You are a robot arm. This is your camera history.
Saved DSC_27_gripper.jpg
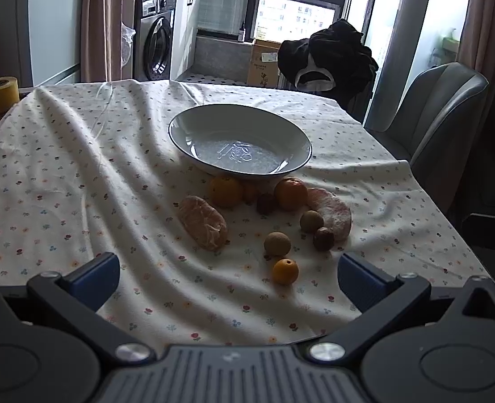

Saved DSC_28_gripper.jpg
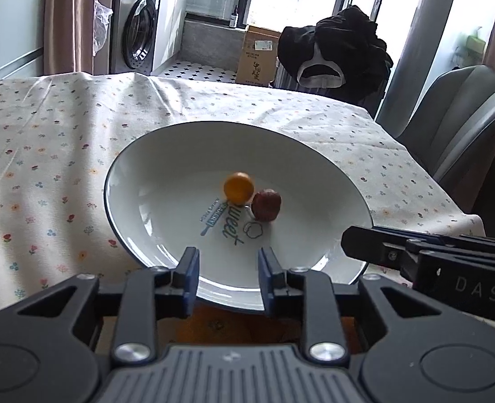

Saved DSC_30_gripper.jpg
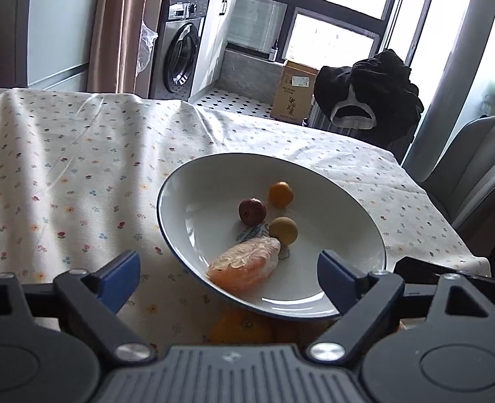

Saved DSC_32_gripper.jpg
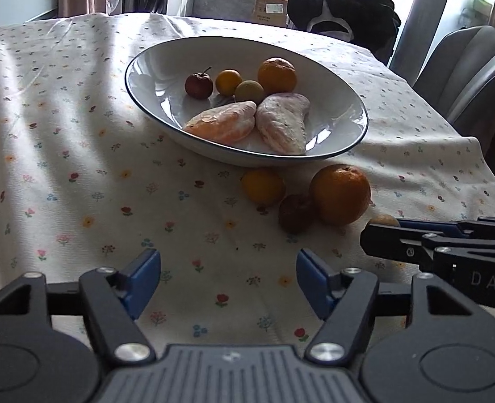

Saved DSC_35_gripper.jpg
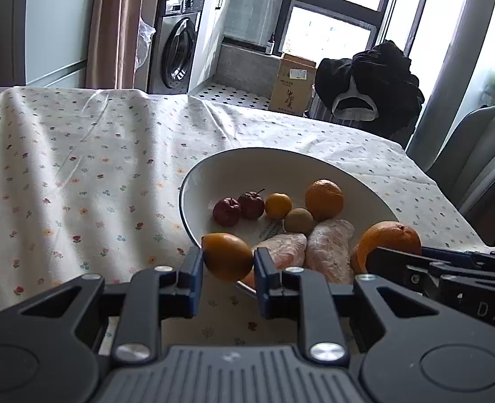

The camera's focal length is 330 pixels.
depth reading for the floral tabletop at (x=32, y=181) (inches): 10.0
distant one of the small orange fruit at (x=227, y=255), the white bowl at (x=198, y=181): white bowl
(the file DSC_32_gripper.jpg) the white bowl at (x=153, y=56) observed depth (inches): 10.9
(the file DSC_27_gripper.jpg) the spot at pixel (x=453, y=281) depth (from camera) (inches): 13.8
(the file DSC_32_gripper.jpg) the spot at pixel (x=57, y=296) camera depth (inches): 3.2
